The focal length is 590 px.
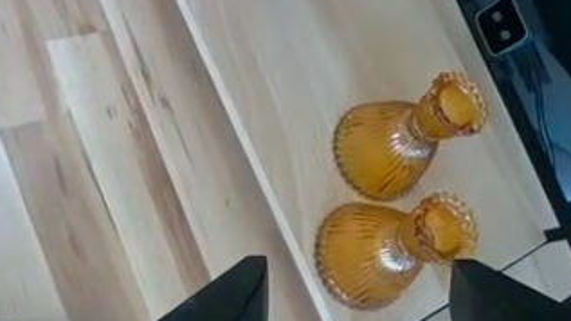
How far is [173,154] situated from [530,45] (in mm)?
324

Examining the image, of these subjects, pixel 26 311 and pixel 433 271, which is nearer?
pixel 26 311

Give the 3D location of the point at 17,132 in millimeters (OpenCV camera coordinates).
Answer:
(-163, -17, 364)

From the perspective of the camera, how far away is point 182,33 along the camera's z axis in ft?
1.41

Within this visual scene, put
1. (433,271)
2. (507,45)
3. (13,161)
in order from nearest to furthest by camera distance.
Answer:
(13,161), (433,271), (507,45)

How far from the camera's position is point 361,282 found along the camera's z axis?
34.9cm

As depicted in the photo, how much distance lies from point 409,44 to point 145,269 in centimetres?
25.4

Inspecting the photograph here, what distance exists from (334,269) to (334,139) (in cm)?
9.0

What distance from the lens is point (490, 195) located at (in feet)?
1.42

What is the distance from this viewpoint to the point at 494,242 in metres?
0.42

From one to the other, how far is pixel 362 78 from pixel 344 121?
43mm

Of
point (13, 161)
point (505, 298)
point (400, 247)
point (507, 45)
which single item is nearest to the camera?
point (505, 298)

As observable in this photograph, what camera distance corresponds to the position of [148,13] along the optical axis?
424 mm

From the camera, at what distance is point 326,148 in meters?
0.39

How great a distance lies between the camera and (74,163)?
1.219 feet

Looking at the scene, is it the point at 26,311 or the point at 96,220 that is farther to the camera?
the point at 96,220

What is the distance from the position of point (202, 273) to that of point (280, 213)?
6.5 cm

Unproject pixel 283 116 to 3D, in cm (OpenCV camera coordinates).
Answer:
(-0.1, -2.9, 38.7)

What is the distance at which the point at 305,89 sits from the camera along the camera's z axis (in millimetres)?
399

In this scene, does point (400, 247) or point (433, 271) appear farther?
point (433, 271)

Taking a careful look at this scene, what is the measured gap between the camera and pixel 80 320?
1.127 ft

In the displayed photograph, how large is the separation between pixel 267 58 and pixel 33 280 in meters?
0.20

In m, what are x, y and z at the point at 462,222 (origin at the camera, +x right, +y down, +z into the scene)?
(0.092, 0.032, 0.299)
